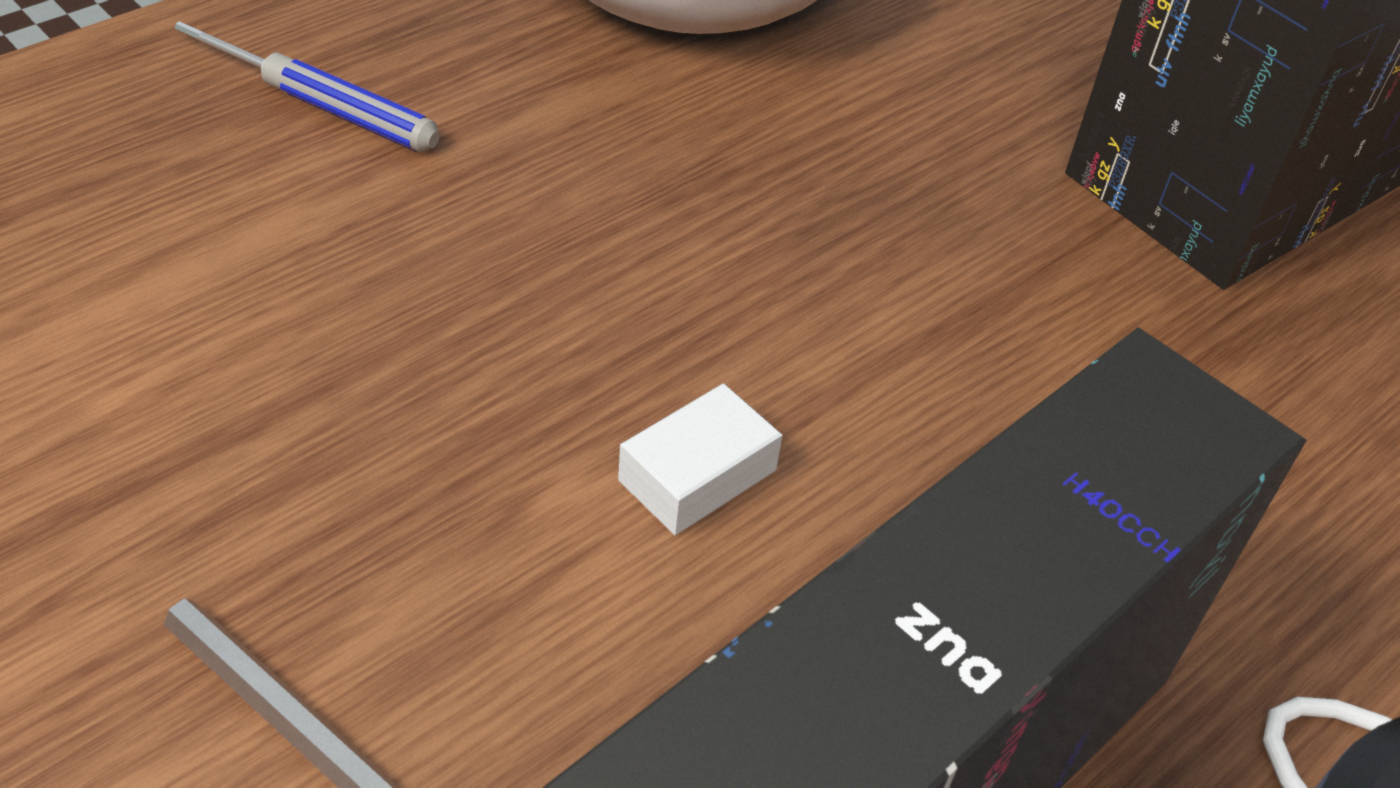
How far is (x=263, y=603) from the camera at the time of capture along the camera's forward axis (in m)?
0.326

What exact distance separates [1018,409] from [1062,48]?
0.174m

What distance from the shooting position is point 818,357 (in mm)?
392

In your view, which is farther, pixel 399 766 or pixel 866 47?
pixel 866 47

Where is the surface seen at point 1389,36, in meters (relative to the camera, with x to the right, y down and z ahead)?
(0.178, -0.092, 0.378)

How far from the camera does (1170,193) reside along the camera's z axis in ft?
1.387

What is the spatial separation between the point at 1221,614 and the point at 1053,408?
10.8 centimetres

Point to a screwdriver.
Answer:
[334, 95]

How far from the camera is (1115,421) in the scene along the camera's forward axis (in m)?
0.266

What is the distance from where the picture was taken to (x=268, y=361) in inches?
14.77

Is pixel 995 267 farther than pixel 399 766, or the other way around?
pixel 995 267

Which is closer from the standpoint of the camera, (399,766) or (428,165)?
(399,766)

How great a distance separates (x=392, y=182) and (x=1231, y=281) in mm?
244

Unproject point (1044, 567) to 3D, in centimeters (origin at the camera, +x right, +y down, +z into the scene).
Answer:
(5.7, 2.9, 24.2)

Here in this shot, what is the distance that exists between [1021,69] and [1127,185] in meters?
0.076

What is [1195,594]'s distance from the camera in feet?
0.926

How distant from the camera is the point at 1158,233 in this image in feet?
1.419

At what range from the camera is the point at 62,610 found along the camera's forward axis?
321 millimetres
